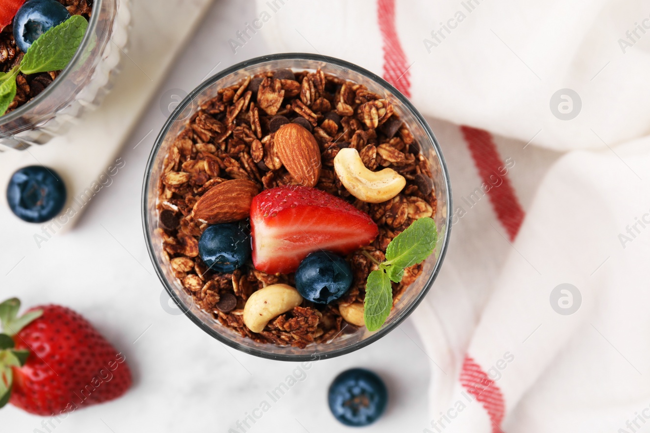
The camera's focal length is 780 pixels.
Input: Grasp planning: width of the glass bowl at x=296, y=65?
(A) 28 cm (B) 16 cm (C) 10 cm (D) 6 cm
Output: C
Input: If you measured from the camera, would the whole strawberry at x=51, y=362 or the mint sprig at x=31, y=63 be closer?
(A) the mint sprig (B) the whole strawberry
Output: A
Input: Distance of the glass dessert bowl at x=294, y=205 from the lens?
(A) 13 cm (B) 23 cm
Output: B
Input: How far from the camera would you say the glass bowl at x=296, y=65 is?
(A) 8 cm (B) 26 cm (C) 4 cm (D) 14 cm
Output: B
Input: Does a 6 cm opening suffice to grasp the glass dessert bowl at x=294, y=205 across its width?
(A) Yes (B) No
Output: B
Input: Quick one: depth of the sliced strawberry at x=304, y=227?
(A) 23 cm (B) 43 cm
Output: A
